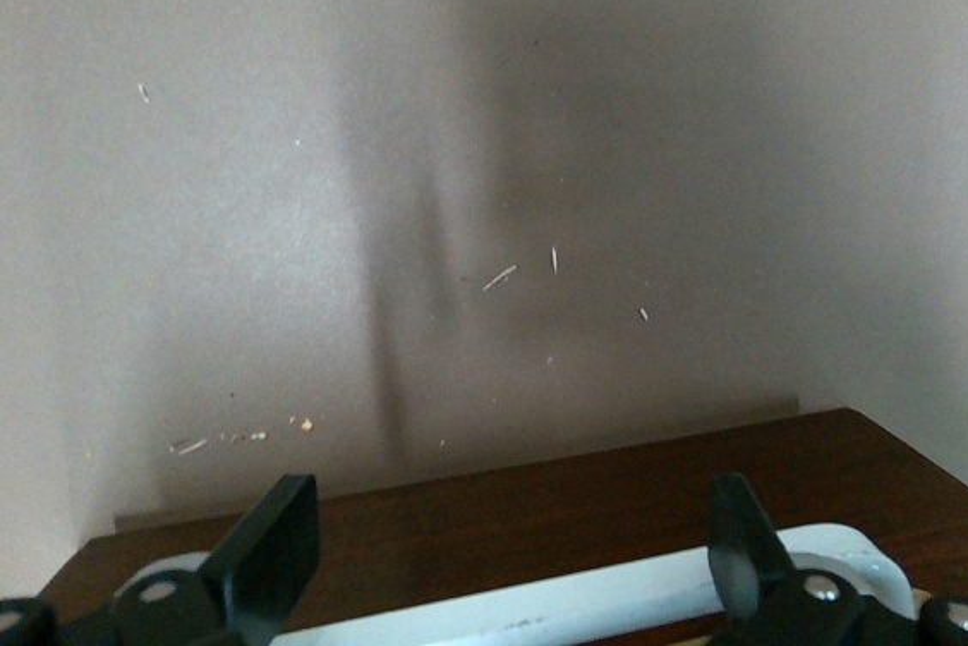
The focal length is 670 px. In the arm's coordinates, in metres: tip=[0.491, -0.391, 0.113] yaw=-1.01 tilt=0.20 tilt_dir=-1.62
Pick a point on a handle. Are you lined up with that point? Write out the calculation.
Handle: pixel (584, 603)
Going straight down, the gripper lands at: (483, 334)
Gap right in the picture ≈ 0.014 m
Gap up in the picture ≈ -0.018 m
Picture right, in the arm's axes = (cos(yaw), sin(yaw)) = (cos(-1.01), sin(-1.01)) = (0.532, -0.847)
Picture up, in the arm's axes = (-sin(yaw), cos(yaw)) = (0.847, 0.532)
Move = gap right × picture right + gap up × picture up = 0.014 × (0.532, -0.847) + (-0.018) × (0.847, 0.532) = (-0.008, -0.021) m
New position = tip + move = (0.491, -0.391) + (-0.008, -0.021) = (0.483, -0.412) m
Distance to move = √((-0.008)² + (-0.021)²) = 0.022 m
Lined up (within 0.02 m)? 0.022 ≥ 0.02, so no
